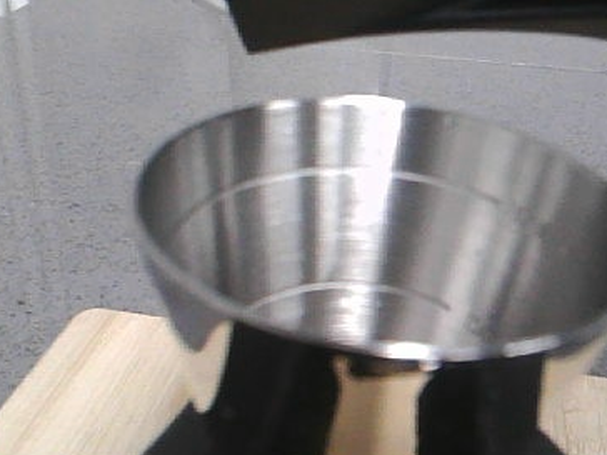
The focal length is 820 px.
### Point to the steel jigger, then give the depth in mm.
(394, 230), 133 millimeters

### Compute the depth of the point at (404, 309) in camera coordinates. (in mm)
137

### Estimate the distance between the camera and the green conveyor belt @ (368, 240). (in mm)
green conveyor belt not visible

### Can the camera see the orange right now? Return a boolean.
false

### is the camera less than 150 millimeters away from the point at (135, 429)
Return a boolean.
false

